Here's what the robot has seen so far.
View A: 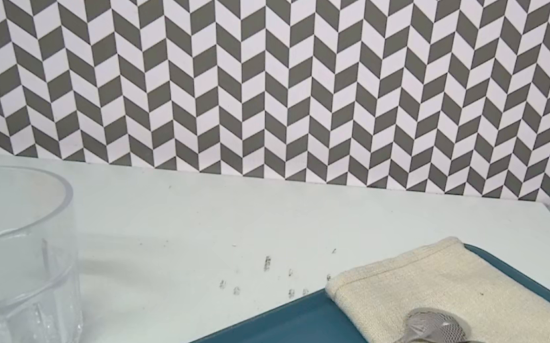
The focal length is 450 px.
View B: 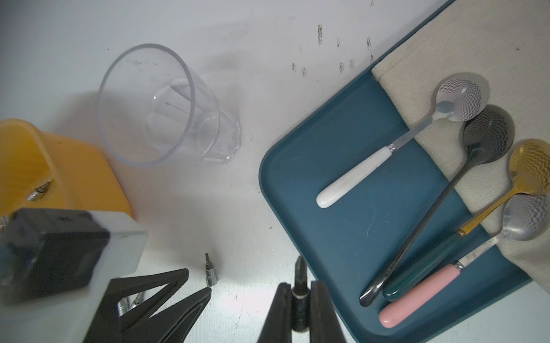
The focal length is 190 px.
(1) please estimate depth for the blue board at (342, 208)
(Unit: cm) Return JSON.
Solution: {"answer_cm": 19.9}
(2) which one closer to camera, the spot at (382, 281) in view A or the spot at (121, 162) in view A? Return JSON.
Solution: {"answer": "spot at (382, 281) in view A"}
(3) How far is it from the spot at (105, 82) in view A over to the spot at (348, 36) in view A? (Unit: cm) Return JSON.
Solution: {"answer_cm": 27.2}
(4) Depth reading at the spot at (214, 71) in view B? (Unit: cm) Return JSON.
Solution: {"answer_cm": 23.2}
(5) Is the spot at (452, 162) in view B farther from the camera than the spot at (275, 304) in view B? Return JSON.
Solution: {"answer": true}
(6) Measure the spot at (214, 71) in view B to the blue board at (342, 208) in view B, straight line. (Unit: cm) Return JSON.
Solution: {"answer_cm": 21.1}
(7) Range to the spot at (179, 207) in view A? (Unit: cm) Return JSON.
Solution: {"answer_cm": 44.0}
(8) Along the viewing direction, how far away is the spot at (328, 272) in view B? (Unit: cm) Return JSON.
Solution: {"answer_cm": 19.9}
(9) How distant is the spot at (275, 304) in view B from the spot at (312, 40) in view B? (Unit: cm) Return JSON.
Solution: {"answer_cm": 23.5}
